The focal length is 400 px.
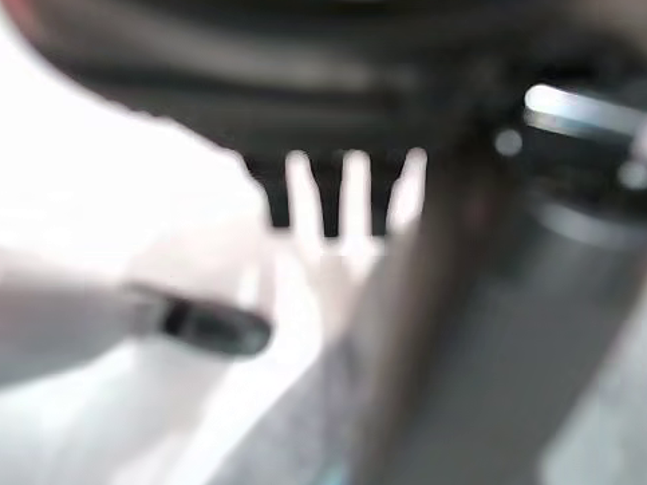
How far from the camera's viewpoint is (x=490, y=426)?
68mm

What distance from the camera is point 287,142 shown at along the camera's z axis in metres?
0.070

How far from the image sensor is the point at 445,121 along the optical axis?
0.192 ft

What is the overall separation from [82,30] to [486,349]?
6.7cm

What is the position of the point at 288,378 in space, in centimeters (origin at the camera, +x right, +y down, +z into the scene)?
(-4.3, 17.0, 49.9)

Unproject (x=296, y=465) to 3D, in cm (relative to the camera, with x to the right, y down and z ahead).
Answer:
(-3.1, 26.4, 46.7)

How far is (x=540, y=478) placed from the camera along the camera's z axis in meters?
0.137

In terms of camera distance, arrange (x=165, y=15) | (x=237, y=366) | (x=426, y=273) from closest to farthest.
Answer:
(x=165, y=15)
(x=426, y=273)
(x=237, y=366)

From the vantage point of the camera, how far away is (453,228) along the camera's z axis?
2.49 inches

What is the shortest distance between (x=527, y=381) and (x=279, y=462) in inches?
18.74

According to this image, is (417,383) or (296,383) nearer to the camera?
(417,383)

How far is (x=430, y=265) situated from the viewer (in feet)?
0.223

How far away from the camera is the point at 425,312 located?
6.8cm

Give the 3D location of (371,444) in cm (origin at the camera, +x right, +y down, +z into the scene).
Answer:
(1.1, 4.6, 8.8)

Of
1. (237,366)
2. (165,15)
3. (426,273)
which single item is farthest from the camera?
(237,366)

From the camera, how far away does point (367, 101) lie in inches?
2.21

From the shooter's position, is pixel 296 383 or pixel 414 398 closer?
pixel 414 398

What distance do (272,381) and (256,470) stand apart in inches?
3.96

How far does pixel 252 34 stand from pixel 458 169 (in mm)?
36

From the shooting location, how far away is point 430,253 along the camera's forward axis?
69 mm

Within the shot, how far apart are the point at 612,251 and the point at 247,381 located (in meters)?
0.491

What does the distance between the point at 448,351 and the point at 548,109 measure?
0.039 meters
